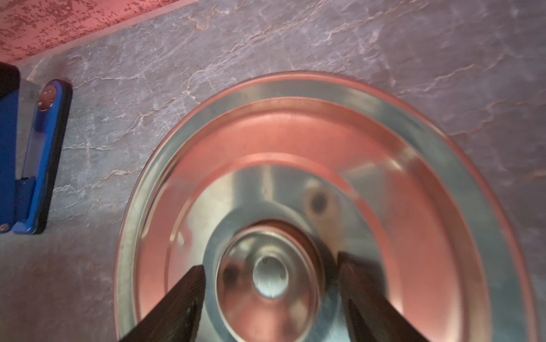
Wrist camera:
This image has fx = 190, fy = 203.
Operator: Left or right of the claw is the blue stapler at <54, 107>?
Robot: left
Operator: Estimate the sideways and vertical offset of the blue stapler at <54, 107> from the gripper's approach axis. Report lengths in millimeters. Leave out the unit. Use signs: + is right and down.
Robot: [-234, -50]
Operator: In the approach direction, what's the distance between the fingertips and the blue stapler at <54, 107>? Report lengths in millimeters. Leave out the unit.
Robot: 146
